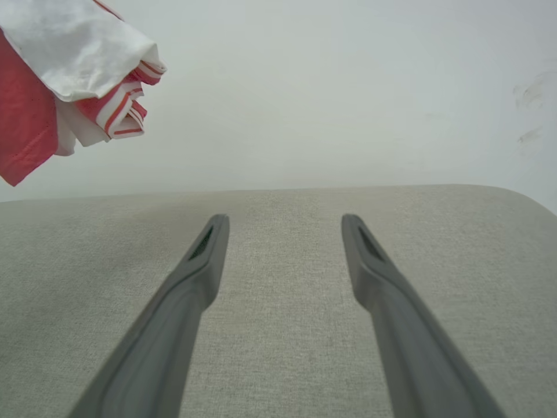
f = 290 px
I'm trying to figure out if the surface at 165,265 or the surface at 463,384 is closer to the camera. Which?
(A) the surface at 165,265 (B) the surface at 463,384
(B)

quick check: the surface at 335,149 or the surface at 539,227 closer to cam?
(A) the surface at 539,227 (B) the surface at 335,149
(A)

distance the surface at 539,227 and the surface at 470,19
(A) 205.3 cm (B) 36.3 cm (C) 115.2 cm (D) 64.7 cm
(B)

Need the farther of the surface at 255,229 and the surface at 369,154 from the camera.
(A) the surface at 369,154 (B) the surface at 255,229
(A)

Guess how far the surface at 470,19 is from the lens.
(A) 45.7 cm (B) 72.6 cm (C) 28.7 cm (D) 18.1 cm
(A)

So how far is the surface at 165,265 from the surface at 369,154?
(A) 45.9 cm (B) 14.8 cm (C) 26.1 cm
(A)

